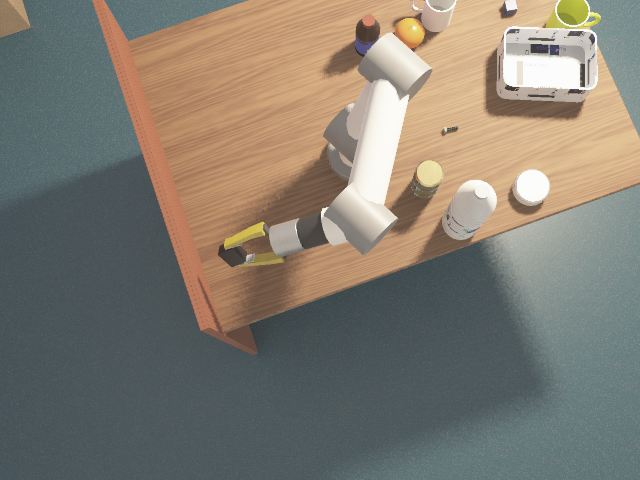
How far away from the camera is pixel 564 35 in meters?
2.014

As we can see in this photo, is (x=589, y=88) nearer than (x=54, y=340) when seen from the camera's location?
Yes

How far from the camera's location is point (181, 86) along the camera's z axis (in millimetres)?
2072

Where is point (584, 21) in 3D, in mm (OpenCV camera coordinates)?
(637, -526, 1981)

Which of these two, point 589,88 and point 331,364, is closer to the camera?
point 589,88

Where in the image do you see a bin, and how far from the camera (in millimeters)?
(546,64), 2060 millimeters

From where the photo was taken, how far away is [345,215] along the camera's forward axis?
64.24 inches

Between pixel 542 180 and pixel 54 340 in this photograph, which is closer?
pixel 542 180

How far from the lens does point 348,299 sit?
2806 mm

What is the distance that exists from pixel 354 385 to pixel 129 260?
0.884m

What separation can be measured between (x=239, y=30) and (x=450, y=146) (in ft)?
2.007

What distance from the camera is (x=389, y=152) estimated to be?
165.4 centimetres

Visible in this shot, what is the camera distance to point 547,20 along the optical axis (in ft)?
6.801

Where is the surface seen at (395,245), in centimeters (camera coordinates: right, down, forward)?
(18.2, 1.3, 198.6)

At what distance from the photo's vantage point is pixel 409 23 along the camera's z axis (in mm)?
2019

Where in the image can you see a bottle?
[469, 209]

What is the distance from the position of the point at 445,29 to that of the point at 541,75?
26.7cm

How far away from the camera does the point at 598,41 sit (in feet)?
9.711

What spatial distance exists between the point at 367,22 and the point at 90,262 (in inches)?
55.72
